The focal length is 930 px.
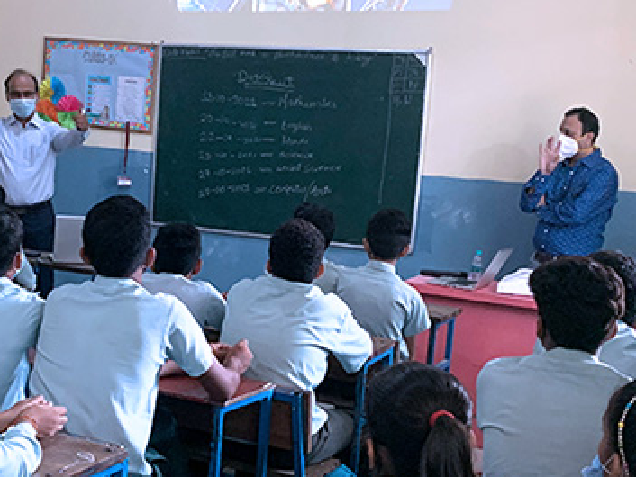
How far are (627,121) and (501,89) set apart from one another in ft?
2.20

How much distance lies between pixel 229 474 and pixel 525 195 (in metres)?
2.10

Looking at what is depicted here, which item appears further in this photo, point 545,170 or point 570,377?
point 545,170

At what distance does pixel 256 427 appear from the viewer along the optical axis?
254 centimetres

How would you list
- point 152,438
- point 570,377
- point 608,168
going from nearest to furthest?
point 570,377, point 152,438, point 608,168

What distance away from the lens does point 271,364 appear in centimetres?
272

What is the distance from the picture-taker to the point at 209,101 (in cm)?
570

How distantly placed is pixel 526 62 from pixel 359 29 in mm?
977

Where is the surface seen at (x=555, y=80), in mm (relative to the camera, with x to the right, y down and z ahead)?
(1254, -838, 4901)

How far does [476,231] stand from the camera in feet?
16.9

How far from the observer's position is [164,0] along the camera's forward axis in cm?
578

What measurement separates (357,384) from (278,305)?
0.45 m

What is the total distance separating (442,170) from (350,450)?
249 centimetres

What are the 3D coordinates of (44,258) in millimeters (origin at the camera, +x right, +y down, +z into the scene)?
(-1342, 97, 4526)

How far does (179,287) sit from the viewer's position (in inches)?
121

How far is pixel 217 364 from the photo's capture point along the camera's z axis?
2.31 meters

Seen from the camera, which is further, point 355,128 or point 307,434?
point 355,128

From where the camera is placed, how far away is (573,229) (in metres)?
4.59

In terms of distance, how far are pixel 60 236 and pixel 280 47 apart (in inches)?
73.4

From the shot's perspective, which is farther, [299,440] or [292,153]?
[292,153]

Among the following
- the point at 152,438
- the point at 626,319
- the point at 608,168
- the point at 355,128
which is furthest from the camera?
the point at 355,128

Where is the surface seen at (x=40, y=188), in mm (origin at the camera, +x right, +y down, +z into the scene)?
(-1644, -298, 5444)

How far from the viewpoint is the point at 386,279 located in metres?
3.33
